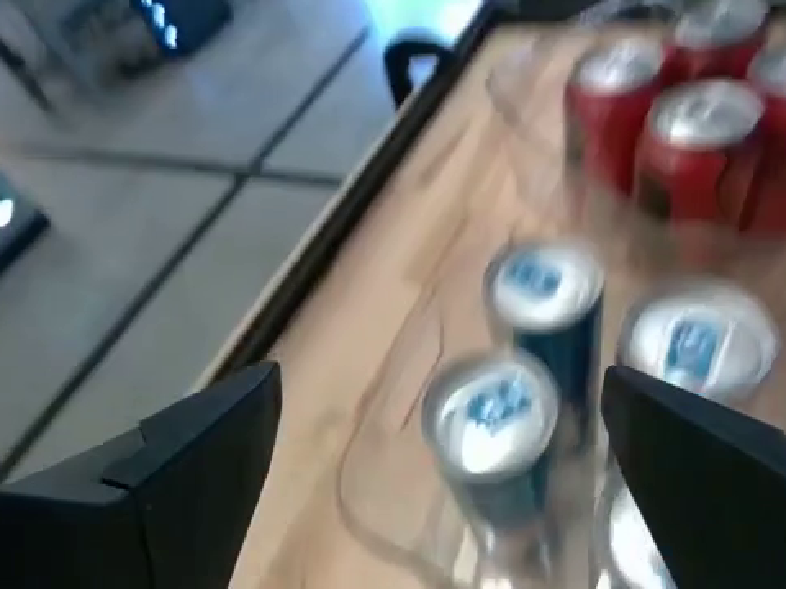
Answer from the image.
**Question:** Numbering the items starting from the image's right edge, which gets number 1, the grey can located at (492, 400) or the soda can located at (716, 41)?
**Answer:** the soda can

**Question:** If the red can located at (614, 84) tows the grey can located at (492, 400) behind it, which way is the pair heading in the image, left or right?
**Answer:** right

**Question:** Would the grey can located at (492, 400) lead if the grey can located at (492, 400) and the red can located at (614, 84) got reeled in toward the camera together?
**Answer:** yes

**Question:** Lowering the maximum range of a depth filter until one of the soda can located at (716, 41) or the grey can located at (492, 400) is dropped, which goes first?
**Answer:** the soda can

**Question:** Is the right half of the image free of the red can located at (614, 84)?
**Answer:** no

